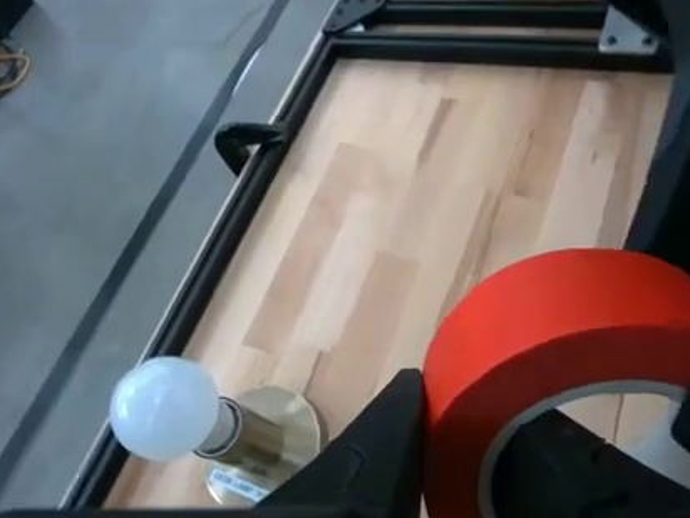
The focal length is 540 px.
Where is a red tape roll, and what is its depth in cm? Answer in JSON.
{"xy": [600, 357], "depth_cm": 7.9}
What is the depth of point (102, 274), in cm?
187.7
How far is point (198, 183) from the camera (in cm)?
194.5
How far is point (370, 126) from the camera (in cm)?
54.4
